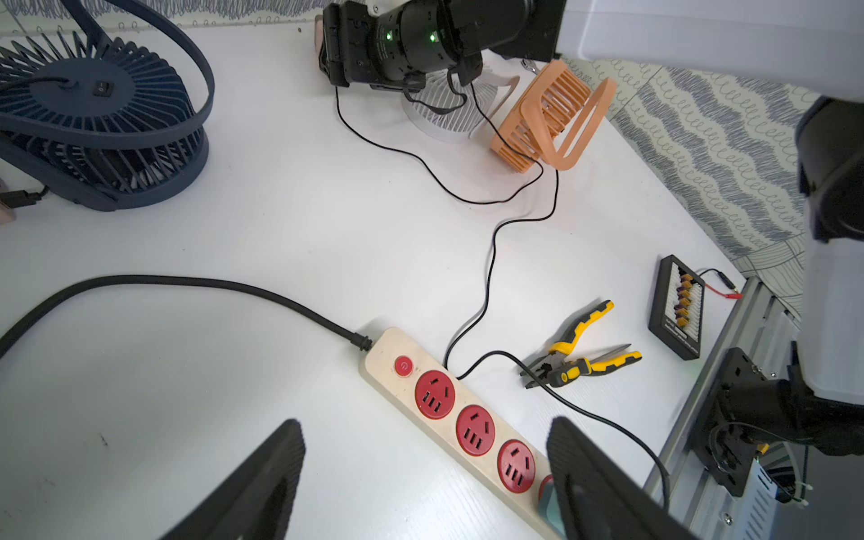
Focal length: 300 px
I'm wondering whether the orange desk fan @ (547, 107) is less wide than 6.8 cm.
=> no
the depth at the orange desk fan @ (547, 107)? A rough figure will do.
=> 38 cm
